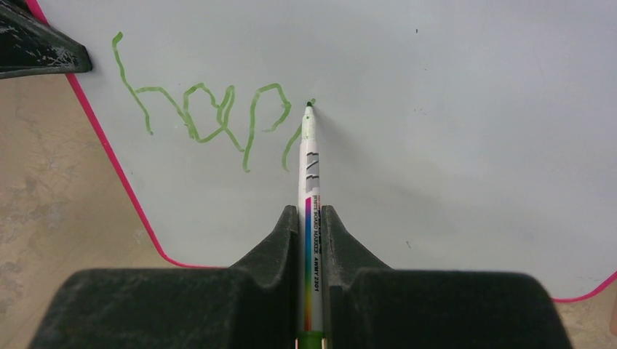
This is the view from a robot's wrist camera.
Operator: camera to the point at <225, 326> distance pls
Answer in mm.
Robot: About 32 millimeters
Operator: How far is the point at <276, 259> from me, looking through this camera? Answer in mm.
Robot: About 85 millimeters
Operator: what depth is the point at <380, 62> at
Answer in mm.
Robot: About 174 millimeters
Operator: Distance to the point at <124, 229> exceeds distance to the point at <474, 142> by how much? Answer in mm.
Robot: About 160 millimeters
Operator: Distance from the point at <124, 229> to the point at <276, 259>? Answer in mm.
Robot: About 349 millimeters
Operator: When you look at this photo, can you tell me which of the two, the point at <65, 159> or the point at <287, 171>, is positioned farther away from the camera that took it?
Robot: The point at <65, 159>
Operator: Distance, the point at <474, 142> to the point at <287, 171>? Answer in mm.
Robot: About 127 millimeters
